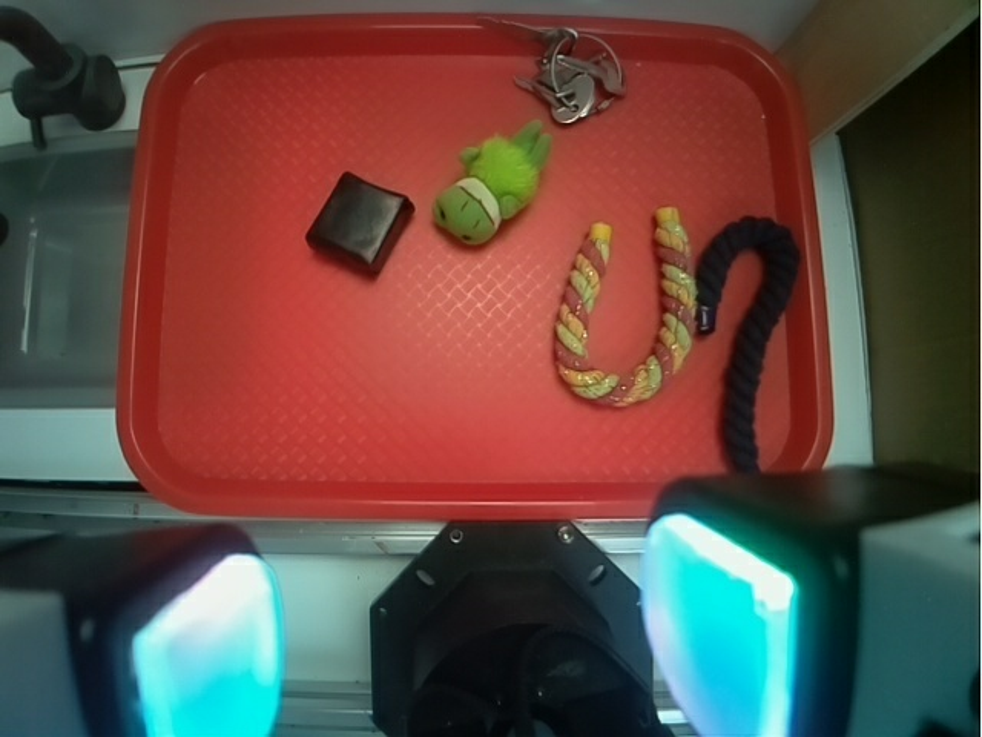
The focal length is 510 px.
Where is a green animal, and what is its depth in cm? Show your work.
Location: (499, 185)
Edges: (461, 160), (531, 197)
Apparent size = sqrt((531 - 461)^2 + (197 - 160)^2) = 79 px
True size: about 4.6 cm
Distance = focal length * true size / apparent size = 510 * 4.6 / 79 = 29.7 cm
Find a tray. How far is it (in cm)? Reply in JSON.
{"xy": [295, 387], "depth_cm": 29.0}
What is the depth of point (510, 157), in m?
0.275
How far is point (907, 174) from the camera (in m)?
0.272
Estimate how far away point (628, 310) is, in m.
0.297
